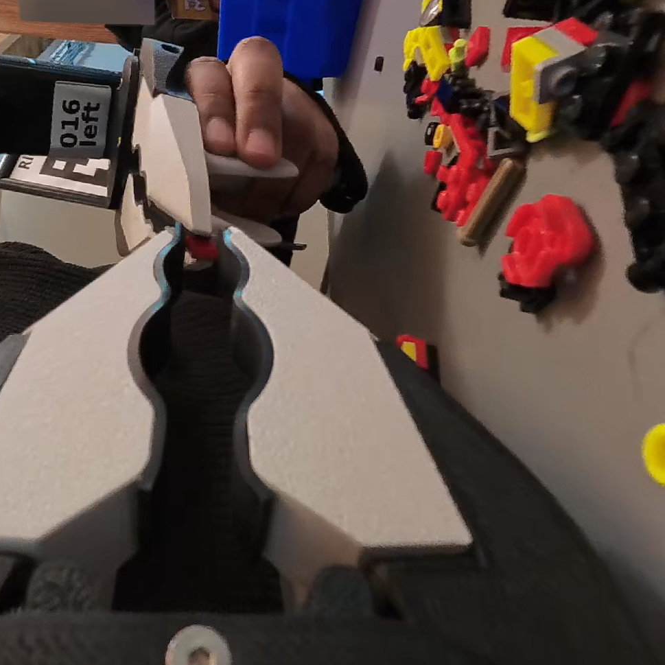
The spot at x=663, y=626 sits 0.087m from the camera.
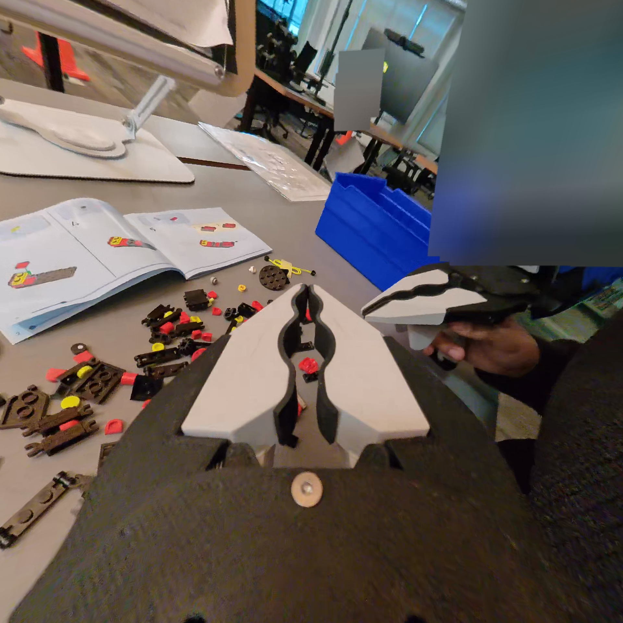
The grey table at x=269, y=219 sits 0.421m from the camera.
